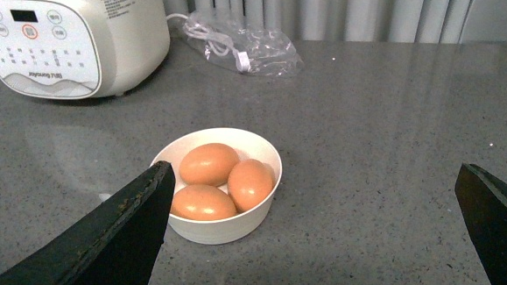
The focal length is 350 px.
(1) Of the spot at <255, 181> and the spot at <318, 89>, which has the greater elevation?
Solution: The spot at <255, 181>.
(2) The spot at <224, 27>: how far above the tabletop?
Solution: 38 mm.
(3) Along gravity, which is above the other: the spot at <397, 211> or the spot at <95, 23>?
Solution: The spot at <95, 23>.
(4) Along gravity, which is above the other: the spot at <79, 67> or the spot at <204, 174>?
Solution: The spot at <79, 67>.
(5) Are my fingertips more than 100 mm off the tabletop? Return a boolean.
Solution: True.
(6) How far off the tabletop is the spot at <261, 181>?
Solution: 40 mm.
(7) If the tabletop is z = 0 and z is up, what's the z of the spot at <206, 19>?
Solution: 47 mm.
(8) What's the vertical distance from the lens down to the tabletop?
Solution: 259 mm.
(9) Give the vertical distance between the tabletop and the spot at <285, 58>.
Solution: 20 mm.
